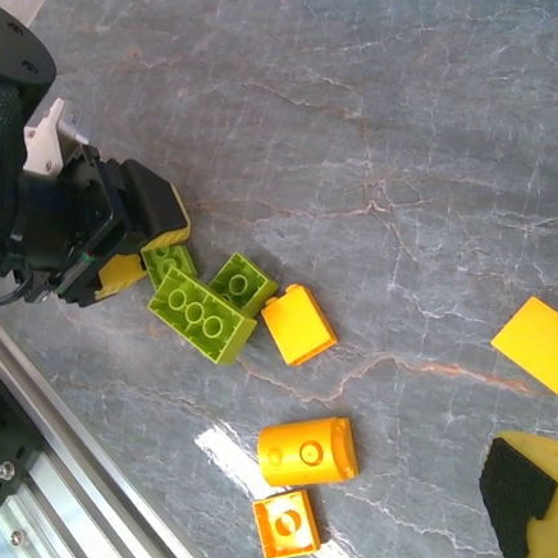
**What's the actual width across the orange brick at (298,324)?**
0.034 m.

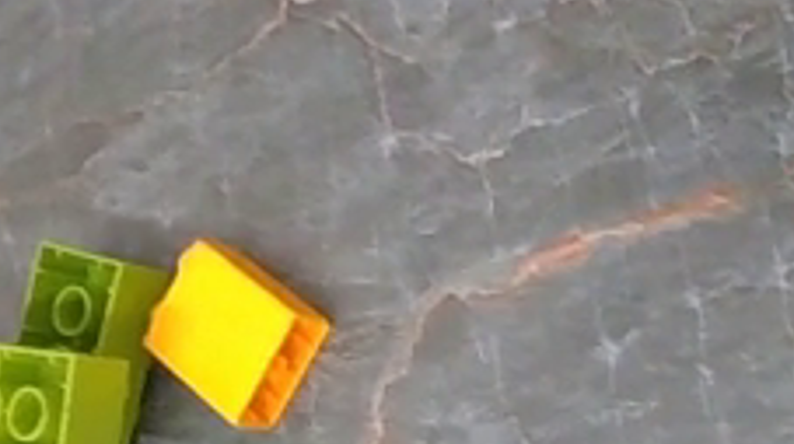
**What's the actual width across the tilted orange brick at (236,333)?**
0.042 m.

